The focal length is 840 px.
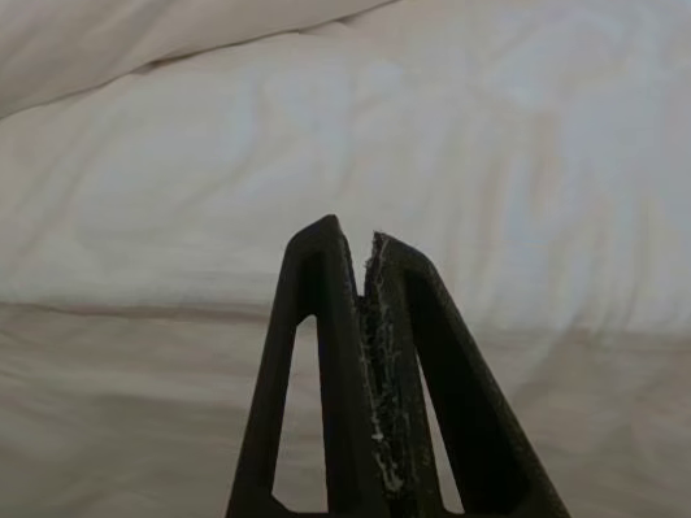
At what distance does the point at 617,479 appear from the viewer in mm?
402

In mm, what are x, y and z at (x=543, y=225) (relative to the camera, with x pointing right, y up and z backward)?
(87, 14, -382)

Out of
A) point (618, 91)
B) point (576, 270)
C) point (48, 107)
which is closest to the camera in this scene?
point (576, 270)

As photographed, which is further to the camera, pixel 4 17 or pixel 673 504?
pixel 673 504

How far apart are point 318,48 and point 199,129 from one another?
3.59 inches

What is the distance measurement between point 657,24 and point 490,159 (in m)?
0.17

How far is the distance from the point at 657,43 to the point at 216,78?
248mm

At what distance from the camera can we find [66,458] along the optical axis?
0.41 metres

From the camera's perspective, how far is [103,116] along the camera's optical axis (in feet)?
1.31

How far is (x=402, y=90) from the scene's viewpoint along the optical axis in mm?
429

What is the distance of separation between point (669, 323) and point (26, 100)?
0.31m

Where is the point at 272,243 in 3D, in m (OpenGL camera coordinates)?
(-0.033, 0.006, -0.370)

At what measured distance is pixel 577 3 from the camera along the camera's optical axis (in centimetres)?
51.4

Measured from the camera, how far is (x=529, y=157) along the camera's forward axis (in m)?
0.41

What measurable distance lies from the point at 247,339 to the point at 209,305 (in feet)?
0.07

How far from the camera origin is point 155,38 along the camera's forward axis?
41.6 cm

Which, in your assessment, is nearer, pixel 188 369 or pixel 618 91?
pixel 188 369

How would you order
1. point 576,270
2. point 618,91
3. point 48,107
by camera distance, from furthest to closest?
point 618,91
point 48,107
point 576,270

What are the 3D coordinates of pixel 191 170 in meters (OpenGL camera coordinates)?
(-0.071, 0.040, -0.385)

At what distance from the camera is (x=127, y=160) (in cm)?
38.7

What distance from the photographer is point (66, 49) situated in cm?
39.4

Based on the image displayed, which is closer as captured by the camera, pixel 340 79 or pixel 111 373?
pixel 111 373

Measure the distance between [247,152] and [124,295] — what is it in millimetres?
87
